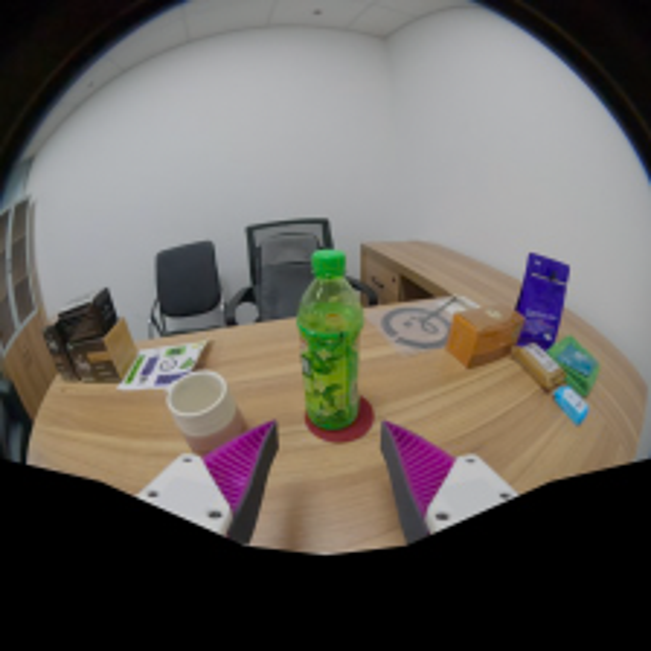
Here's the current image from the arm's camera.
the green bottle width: 52 millimeters
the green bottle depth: 219 millimeters
